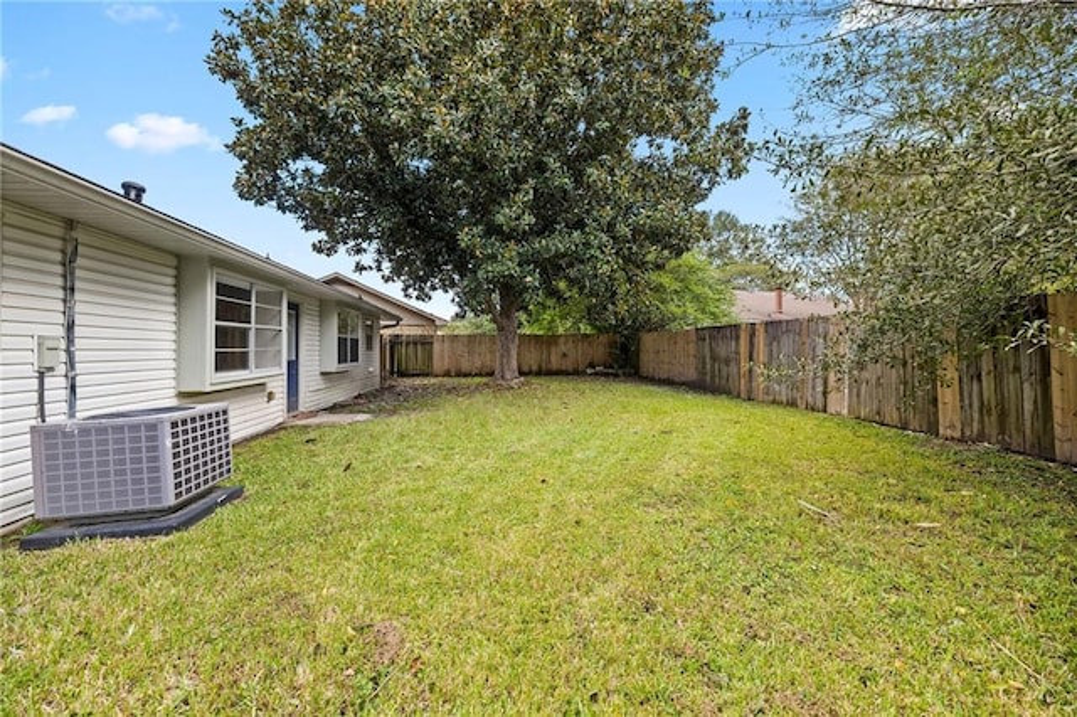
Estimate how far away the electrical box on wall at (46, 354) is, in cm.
375.2
